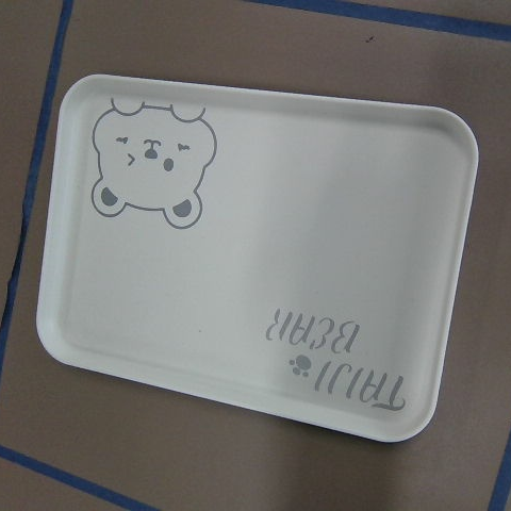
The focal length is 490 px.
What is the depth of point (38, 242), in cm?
39.6
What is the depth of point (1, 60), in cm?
39.8
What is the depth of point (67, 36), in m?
0.38
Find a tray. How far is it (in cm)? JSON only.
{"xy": [252, 250], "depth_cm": 35.6}
